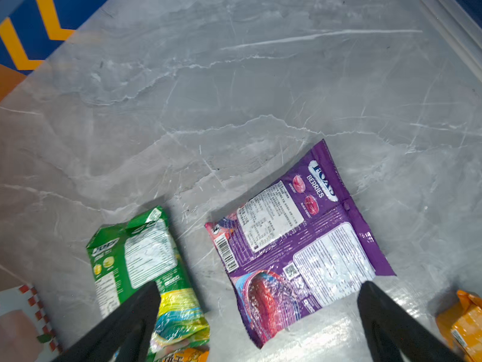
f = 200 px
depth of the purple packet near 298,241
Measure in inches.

7.8 inches

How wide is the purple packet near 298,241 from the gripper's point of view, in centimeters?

14.6 centimeters

